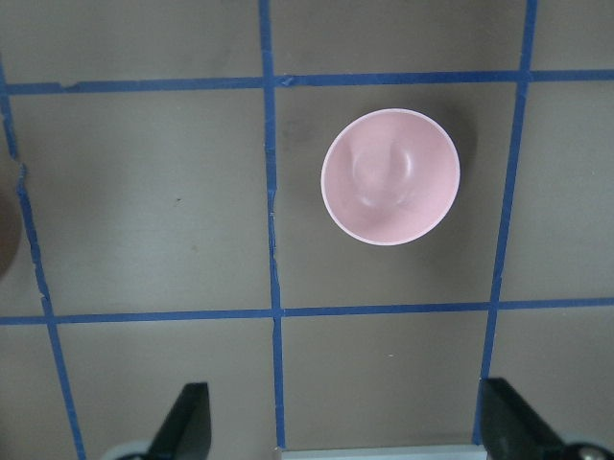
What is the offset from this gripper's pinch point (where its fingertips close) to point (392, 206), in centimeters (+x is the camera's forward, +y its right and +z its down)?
(27.4, 7.0, -8.2)

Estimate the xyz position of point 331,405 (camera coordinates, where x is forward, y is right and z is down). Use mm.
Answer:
(520, 27, 204)

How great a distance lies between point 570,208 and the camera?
1.478ft

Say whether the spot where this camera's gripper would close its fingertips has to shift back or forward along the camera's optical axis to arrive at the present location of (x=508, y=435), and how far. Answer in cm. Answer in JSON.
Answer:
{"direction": "back", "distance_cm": 3.6}

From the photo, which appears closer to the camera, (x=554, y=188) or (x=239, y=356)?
(x=554, y=188)

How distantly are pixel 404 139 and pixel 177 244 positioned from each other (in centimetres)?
24.6

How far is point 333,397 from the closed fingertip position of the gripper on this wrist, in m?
0.381

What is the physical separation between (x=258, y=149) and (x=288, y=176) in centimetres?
3.8

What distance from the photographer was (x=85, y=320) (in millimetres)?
477

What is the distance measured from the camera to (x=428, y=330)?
1.612ft

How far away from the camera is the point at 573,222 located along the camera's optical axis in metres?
0.456

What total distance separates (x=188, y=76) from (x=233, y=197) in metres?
0.119

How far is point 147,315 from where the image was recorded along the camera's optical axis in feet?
1.564

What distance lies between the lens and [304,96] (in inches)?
16.16

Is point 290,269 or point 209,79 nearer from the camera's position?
point 209,79

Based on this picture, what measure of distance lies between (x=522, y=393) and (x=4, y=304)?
0.586 meters

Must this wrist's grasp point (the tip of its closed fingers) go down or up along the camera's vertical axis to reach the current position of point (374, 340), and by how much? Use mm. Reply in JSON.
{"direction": "down", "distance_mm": 64}

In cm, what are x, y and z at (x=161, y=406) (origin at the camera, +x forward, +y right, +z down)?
(51.6, -17.0, 20.4)

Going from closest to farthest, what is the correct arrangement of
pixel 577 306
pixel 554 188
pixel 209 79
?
pixel 209 79
pixel 554 188
pixel 577 306

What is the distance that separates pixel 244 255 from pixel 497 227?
0.857ft

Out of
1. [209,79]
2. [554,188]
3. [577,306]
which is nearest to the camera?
[209,79]

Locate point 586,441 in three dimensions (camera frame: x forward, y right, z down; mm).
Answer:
(546, 344, 260)

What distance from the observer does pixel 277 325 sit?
1.592ft

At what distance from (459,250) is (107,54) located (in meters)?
0.385

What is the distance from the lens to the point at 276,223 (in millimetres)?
449

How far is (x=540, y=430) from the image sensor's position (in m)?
0.112
